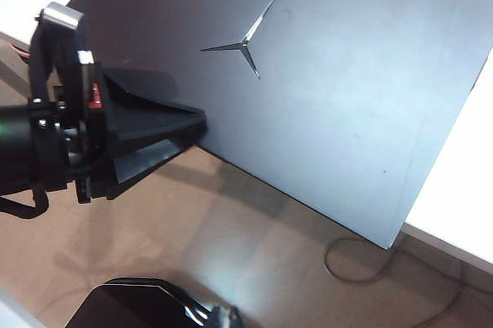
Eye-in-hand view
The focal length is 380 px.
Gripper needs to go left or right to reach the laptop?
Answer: Right, as far as I can tell.
